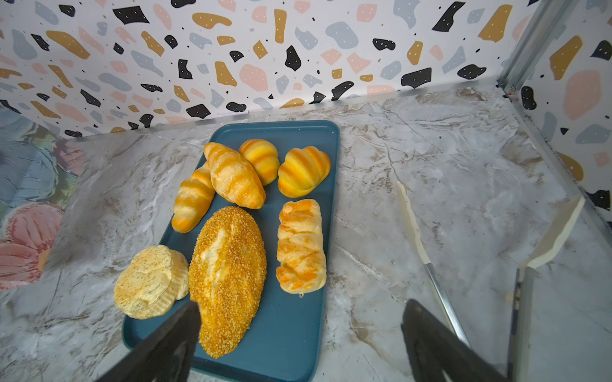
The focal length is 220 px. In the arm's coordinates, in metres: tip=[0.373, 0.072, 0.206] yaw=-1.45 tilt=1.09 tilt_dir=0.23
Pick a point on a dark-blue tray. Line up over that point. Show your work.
Dark-blue tray: pixel (275, 353)
Spot straight below the gripper: (334, 335)
Gap right in the picture ≈ -0.068 m
Gap up in the picture ≈ -0.015 m
Picture right, in the arm's axes = (cos(yaw), sin(yaw)) = (cos(-1.45), sin(-1.45)) = (0.121, -0.993)
Picture up, in the arm's axes = (-sin(yaw), cos(yaw)) = (0.993, 0.121)
Move = gap right × picture right + gap up × picture up = -0.068 × (0.121, -0.993) + (-0.015) × (0.993, 0.121) = (-0.023, 0.066) m
Goal = tip + move = (0.373, 0.072) + (-0.023, 0.066) = (0.350, 0.138) m
Distance to move = √((-0.023)² + 0.066²) = 0.070 m
Lined up before the move (within 0.02 m)? 0.070 ≥ 0.02, so no
